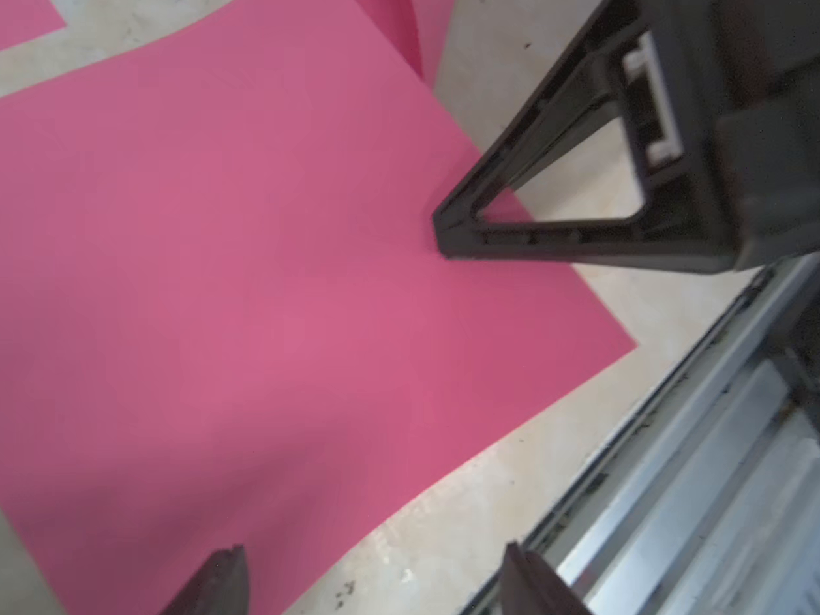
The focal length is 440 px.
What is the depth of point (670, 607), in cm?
18.8
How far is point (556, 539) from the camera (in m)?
0.184
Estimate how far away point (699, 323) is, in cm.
22.9
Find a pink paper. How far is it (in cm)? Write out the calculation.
Pixel: (197, 342)
Endpoints: (82, 69), (379, 523)
Size in the image = √((379 − 82)² + (523 − 69)²) = 543 px
Actual size ≈ 18.4 cm
Depth = focal length × actual size ÷ size in the image = 440 × 18.4 ÷ 543 = 14.9 cm
